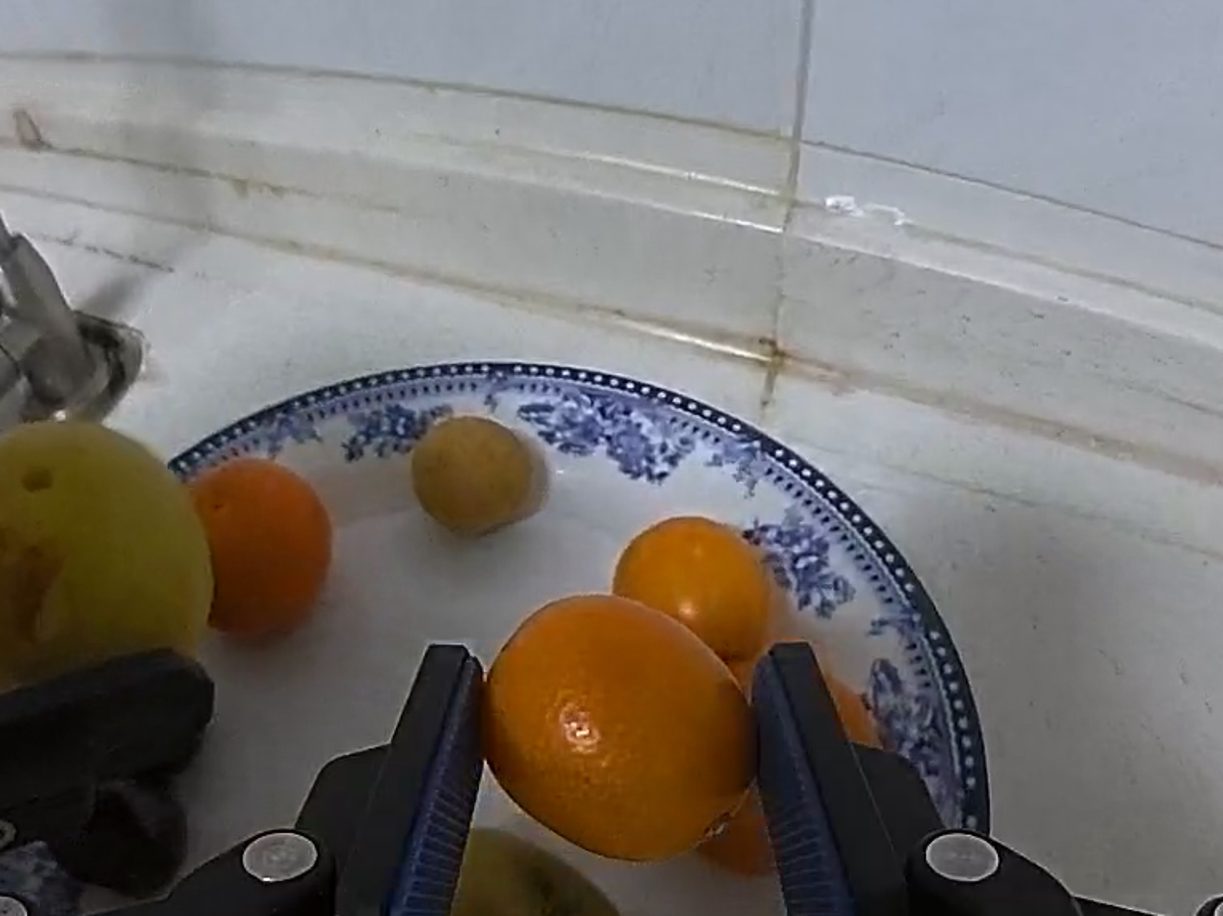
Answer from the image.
Prompt: Planning a pinch grasp on the small orange @ (615, 731): how wide is it?
(1) 0.06 metres
(2) 0.03 metres
(3) 0.02 metres
(4) 0.01 metres
Response: (2) 0.03 metres

Prompt: i need the depth for the small orange @ (615, 731)
(1) 0.21 metres
(2) 0.41 metres
(3) 0.11 metres
Response: (3) 0.11 metres

